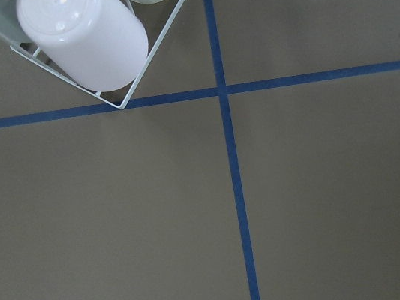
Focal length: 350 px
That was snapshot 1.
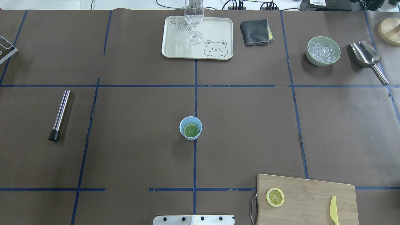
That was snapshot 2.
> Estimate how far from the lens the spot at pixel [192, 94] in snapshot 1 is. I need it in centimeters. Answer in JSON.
{"value_cm": 38.3}
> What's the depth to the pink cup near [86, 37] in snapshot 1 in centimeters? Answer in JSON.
{"value_cm": 22.7}
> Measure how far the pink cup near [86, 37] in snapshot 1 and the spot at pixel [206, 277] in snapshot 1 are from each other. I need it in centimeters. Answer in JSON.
{"value_cm": 27.2}
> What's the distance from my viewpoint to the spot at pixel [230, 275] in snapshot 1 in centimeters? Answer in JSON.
{"value_cm": 37.8}
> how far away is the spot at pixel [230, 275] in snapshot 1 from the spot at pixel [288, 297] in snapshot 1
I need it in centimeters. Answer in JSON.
{"value_cm": 6.8}
